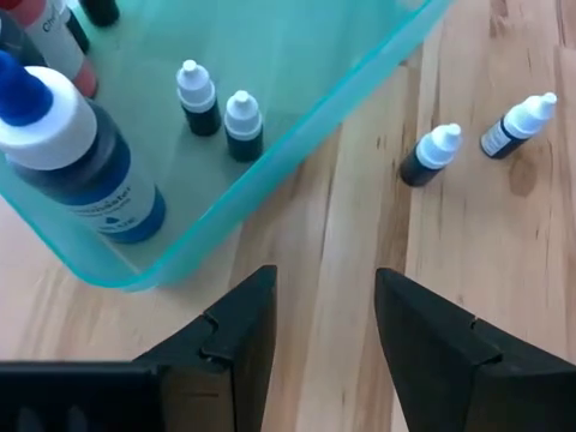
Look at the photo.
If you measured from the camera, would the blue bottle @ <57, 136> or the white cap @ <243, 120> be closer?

The blue bottle.

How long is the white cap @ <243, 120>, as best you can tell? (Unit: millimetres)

24 mm.

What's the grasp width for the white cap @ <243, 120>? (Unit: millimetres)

17 mm.

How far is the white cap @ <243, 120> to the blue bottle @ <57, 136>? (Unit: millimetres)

86 mm.

